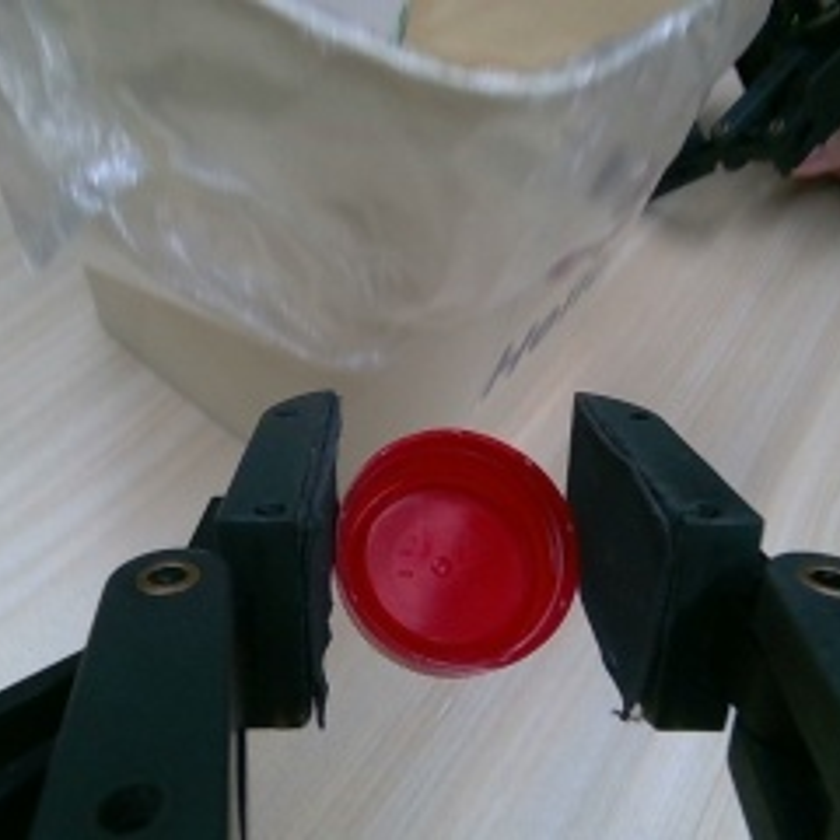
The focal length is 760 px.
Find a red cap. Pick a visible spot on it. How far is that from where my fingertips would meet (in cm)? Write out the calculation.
Where the fingertips would meet: at (456, 470), depth ≈ 11.4 cm
Red cap: at (456, 558), depth ≈ 9.9 cm
Forward = object depth - fingertip depth = 9.9 - 11.4 = -1.5 cm
Right of the fingertips ≈ -0.1 cm
Down from the fingertips ≈ 1.0 cm
Total distance = √(forward² + right² + down²) = √((-1.5)² + (-0.1)² + 1.0²) = 1.8 cm
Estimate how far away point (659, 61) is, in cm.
13.4
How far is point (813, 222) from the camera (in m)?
0.356
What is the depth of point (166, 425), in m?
0.242
